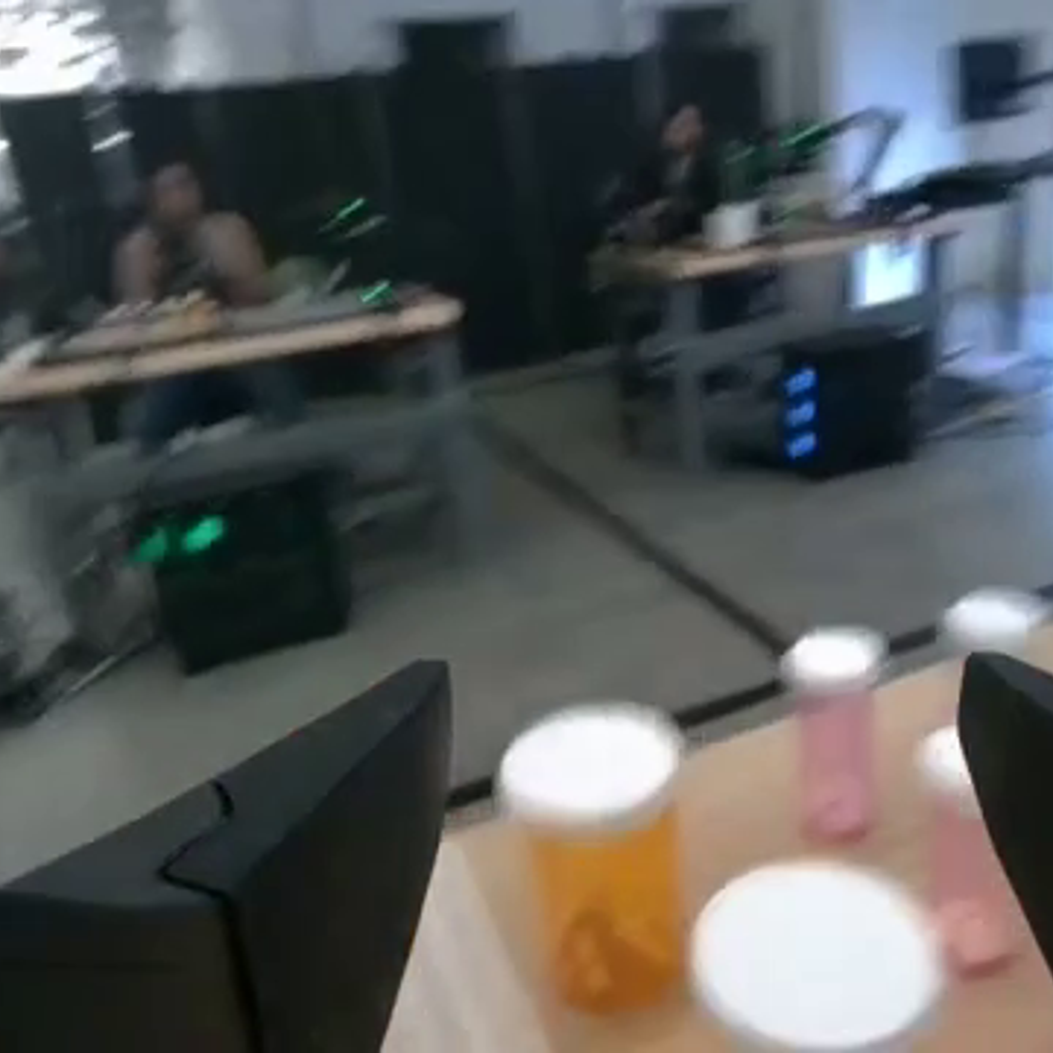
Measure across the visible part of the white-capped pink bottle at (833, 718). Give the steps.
Physical size ≈ 6.6 cm
Edges: (833, 630), (833, 840)
Size in the image = 840 − 630 = 210 px
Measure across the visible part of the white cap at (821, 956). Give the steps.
Physical size ≈ 4.5 cm
Edges: (691, 956), (940, 956)
Size in the image = 940 − 691 = 249 px
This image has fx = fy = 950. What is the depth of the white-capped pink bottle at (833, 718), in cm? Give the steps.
Depth = focal length × physical size / size in the image = 950 × 6.6 / 210 = 29.9 cm
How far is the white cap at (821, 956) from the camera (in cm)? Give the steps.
Depth = focal length × physical size / size in the image = 950 × 4.5 / 249 = 17.2 cm
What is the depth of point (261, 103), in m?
3.43
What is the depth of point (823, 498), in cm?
315.0
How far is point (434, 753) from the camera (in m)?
0.10
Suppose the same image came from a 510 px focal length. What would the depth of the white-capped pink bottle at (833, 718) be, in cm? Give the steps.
Depth = focal length × physical size / size in the image = 510 × 6.6 / 210 = 16.0 cm
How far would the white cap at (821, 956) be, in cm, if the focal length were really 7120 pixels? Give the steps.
Depth = focal length × physical size / size in the image = 7120 × 4.5 / 249 = 128.7 cm
